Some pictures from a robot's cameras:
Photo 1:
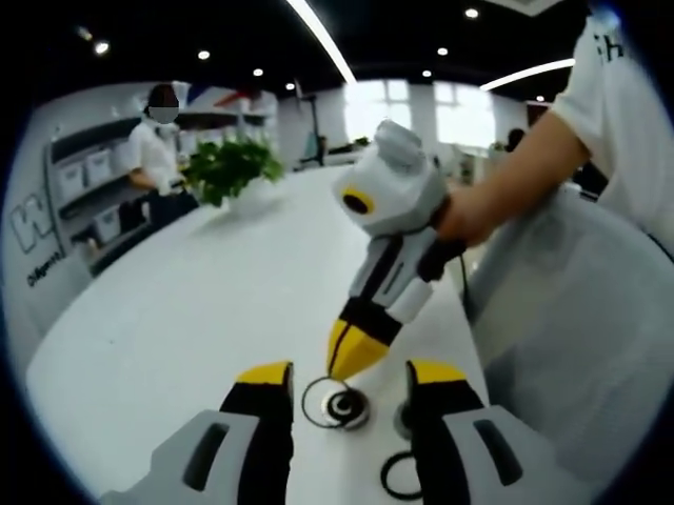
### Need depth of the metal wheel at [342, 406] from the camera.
15.8cm

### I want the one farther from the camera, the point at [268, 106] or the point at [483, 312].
the point at [268, 106]

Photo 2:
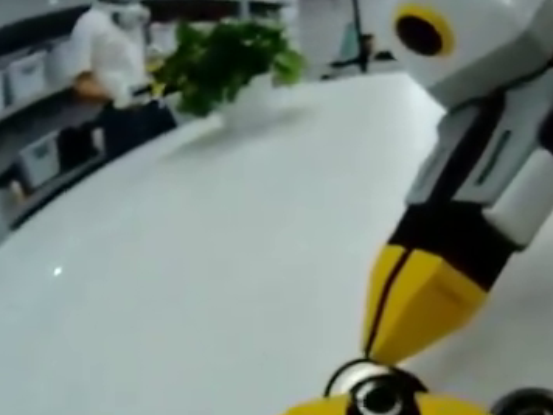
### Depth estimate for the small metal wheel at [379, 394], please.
11.3cm

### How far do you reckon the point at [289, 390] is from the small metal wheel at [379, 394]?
5.5cm

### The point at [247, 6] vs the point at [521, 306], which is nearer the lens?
the point at [521, 306]

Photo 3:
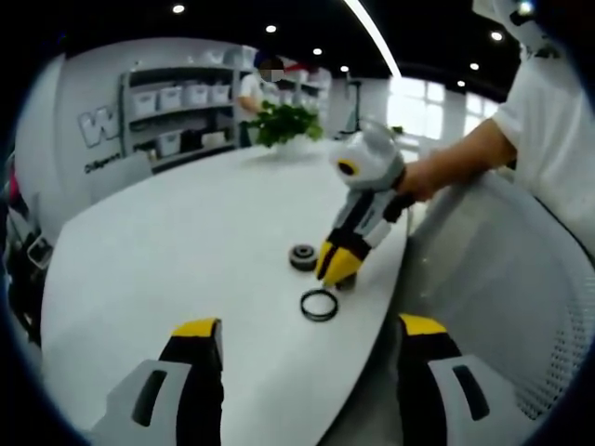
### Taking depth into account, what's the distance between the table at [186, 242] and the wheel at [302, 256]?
23.1cm

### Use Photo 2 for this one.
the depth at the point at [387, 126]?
55.7cm

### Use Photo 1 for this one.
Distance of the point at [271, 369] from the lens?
9.3cm

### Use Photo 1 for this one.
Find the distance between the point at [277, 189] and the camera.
111.0cm

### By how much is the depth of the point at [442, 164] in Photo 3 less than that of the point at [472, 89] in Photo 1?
312.4cm

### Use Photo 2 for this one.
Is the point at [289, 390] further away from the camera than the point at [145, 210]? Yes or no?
no

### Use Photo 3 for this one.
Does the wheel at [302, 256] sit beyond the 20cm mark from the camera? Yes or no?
yes

